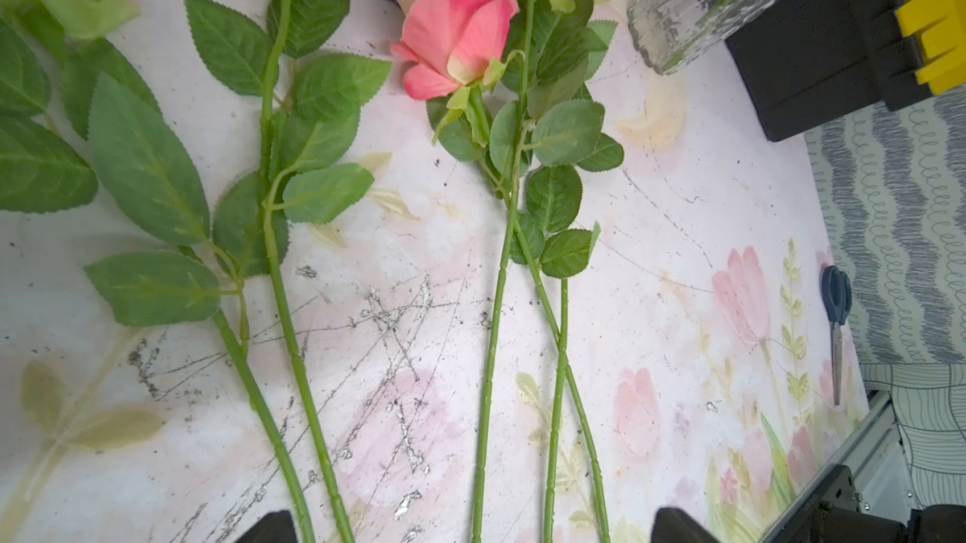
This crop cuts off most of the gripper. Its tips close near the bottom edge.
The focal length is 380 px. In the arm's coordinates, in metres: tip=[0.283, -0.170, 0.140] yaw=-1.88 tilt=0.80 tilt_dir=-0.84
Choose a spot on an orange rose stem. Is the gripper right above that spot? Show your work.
Orange rose stem: pixel (562, 340)
Where the gripper would land: (364, 460)
Gap right in the picture ≈ 0.130 m
Gap up in the picture ≈ 0.068 m
Picture right, in the arm's axes = (cos(yaw), sin(yaw)) = (cos(-1.88), sin(-1.88)) = (-0.304, -0.953)
Picture up, in the arm's axes = (-sin(yaw), cos(yaw)) = (0.953, -0.304)
Move = gap right * picture right + gap up * picture up = 0.130 * (-0.304, -0.953) + 0.068 * (0.953, -0.304) = (0.025, -0.145) m
New position = tip + move = (0.283, -0.170) + (0.025, -0.145) = (0.308, -0.315) m
Length of the move = sqrt(0.025^2 + (-0.145)^2) = 0.147 m
Lined up (within 0.02 m)? 0.147 >= 0.02, so no
